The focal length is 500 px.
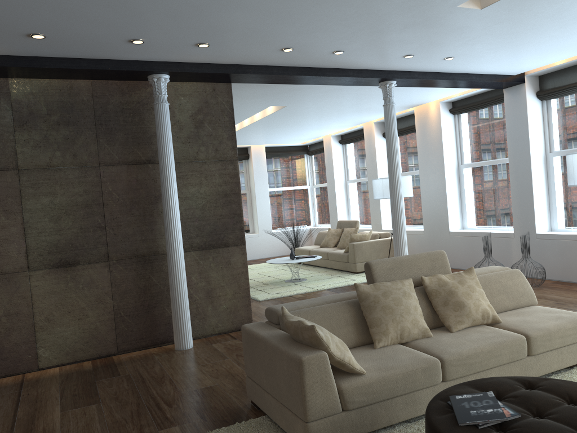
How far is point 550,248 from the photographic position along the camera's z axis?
718 cm

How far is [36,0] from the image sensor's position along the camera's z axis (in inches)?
136

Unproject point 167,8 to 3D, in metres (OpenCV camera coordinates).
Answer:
(-0.91, -1.57, 3.77)

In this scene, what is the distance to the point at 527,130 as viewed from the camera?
7.35 m

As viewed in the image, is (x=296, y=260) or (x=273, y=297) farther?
(x=296, y=260)

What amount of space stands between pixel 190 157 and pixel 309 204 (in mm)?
8803

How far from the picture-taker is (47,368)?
501 centimetres

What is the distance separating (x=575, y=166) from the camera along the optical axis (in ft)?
17.8

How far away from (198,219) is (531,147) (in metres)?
5.00

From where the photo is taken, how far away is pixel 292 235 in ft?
40.8

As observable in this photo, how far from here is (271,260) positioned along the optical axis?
9.25 meters

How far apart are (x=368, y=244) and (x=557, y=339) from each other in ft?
18.7

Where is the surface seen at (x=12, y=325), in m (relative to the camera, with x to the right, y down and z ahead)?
(-2.70, 1.06, 4.88)

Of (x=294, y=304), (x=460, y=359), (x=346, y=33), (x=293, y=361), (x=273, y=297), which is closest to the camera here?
(x=293, y=361)

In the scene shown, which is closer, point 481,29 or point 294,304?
point 294,304

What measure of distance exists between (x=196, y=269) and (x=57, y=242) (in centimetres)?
147

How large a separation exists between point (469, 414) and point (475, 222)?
22.9ft

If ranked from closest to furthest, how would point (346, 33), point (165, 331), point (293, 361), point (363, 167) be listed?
1. point (293, 361)
2. point (346, 33)
3. point (165, 331)
4. point (363, 167)

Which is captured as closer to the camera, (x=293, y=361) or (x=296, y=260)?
(x=293, y=361)

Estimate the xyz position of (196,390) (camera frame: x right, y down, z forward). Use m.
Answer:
(-0.75, 1.41, 4.05)

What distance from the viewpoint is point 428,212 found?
946cm

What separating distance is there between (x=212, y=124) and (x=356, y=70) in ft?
6.16

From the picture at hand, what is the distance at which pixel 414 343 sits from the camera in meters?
3.55
